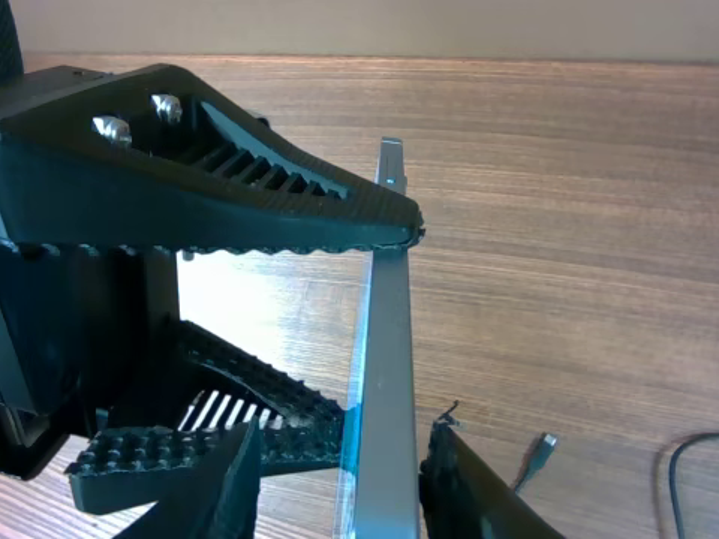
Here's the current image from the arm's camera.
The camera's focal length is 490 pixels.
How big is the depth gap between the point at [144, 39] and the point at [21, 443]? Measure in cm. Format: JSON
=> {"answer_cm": 49.3}
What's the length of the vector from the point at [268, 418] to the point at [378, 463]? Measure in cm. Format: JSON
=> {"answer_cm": 8.8}
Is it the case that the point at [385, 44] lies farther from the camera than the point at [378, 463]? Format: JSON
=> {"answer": true}
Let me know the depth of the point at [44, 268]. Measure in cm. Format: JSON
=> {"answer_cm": 10.2}
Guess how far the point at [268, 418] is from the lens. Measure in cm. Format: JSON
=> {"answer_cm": 15.4}
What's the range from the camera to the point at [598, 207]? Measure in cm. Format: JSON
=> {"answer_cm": 47.8}
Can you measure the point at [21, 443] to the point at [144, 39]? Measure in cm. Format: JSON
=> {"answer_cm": 63.3}
